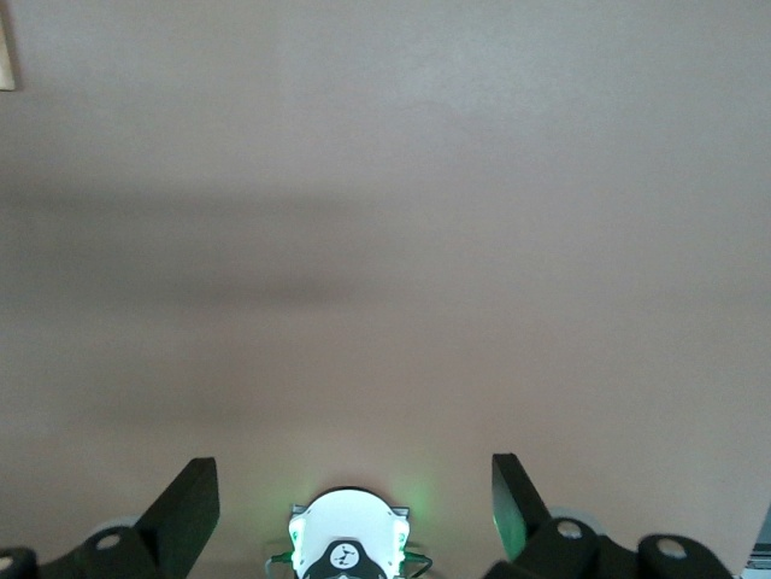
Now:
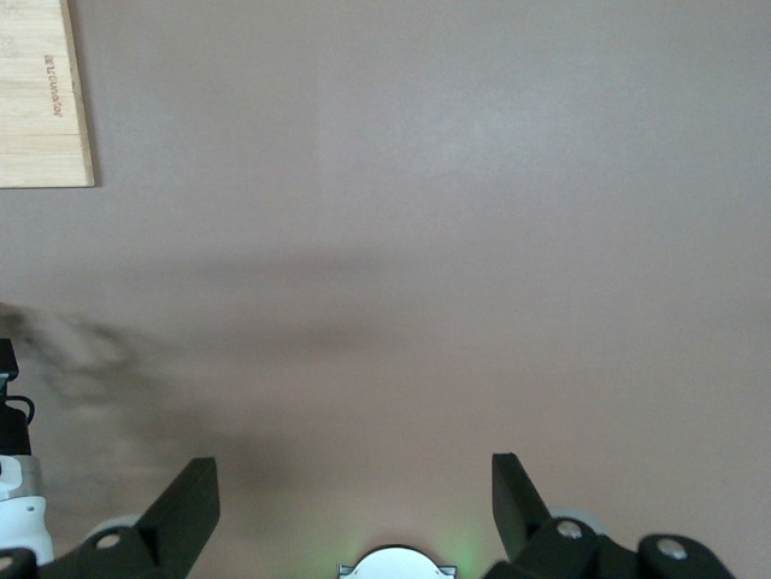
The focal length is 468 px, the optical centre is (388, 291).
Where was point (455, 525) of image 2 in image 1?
[411, 469]
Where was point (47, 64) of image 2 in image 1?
out of view
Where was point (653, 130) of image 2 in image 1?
[646, 69]
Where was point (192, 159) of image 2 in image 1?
[132, 67]
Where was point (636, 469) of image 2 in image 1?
[592, 421]
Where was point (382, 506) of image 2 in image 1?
[338, 449]
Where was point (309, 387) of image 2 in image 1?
[264, 328]
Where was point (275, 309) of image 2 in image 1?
[228, 243]
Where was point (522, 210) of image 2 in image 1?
[499, 149]
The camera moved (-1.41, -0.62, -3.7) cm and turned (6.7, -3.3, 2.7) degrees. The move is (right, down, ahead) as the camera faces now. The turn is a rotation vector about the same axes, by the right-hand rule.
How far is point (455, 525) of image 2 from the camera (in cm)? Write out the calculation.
Match in image 1: (411, 469)
Lens distortion: small
Without the rotation = (411, 469) rotated by (-6.7, 3.3, -2.7) degrees = (450, 534)
Parallax in y = 534 − 525 = 9 px, too small to triangulate
Depth by eye ≈ 70.9 cm
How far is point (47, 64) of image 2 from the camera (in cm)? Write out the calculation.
Match in image 1: out of view, so can't triangulate
Depth by eye ≈ 56.5 cm
